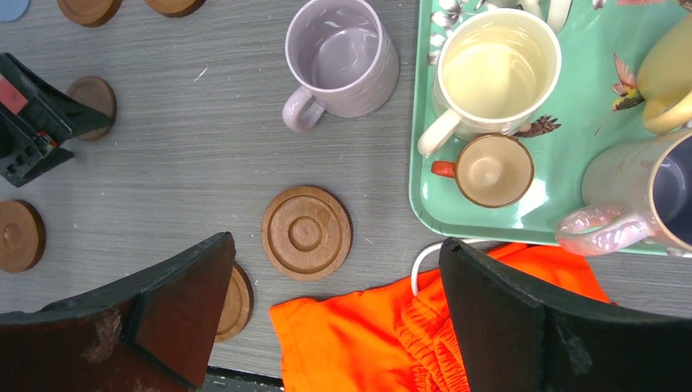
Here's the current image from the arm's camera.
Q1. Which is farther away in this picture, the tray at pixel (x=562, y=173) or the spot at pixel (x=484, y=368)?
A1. The tray at pixel (x=562, y=173) is further.

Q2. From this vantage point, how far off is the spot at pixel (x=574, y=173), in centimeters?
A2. Roughly 33.8cm.

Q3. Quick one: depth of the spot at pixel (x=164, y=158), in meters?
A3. 0.463m from the camera.

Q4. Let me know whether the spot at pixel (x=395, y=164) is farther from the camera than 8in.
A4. Yes

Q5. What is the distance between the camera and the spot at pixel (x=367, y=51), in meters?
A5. 0.386m.

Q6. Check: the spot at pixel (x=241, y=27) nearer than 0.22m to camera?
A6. No

